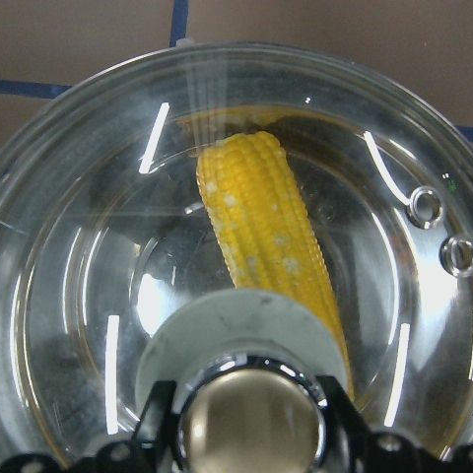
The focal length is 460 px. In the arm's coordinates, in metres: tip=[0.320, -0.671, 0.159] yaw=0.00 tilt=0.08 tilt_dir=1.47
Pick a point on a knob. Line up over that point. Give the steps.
Knob: at (252, 434)
Going straight down, the gripper lands at: (242, 401)
Error right in the image: about -0.001 m
Error up in the image: about 0.006 m, after correcting for the viewing angle (in raw pixels, the point is below the landing spot)
Image right, in the arm's axes = (cos(yaw), sin(yaw)) = (cos(0.00), sin(0.00)) = (1.000, 0.000)
Image up, in the arm's axes = (-sin(yaw), cos(yaw)) = (0.000, 1.000)
Move = error right * image right + error up * image up = -0.001 * (1.000, 0.000) + 0.006 * (0.000, 1.000) = (-0.001, 0.006) m
Goal = tip + move = (0.320, -0.671) + (-0.001, 0.006) = (0.319, -0.665) m
Length of the move = sqrt((-0.001)^2 + 0.006^2) = 0.006 m
Lined up before the move (within 0.02 m)? 0.006 < 0.02, so yes
